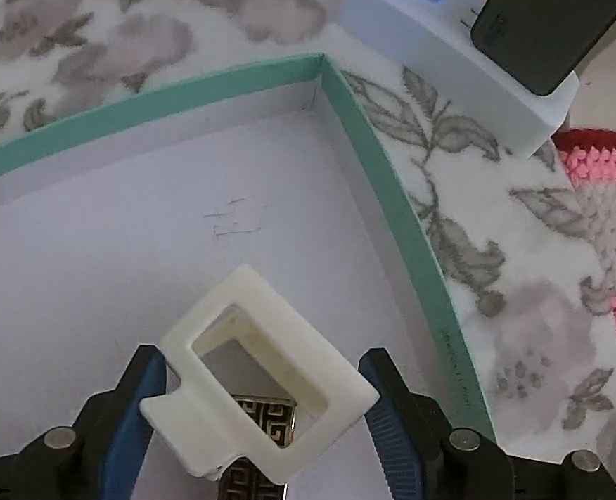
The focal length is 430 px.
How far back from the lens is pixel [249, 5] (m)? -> 0.185 meters
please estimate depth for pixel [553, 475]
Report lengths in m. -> 0.072 meters
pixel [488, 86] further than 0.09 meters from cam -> yep
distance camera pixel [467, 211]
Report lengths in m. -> 0.165 meters
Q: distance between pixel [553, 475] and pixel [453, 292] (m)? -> 0.088 meters
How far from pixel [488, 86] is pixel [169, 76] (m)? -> 0.134 meters
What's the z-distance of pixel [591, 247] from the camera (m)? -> 0.168 meters
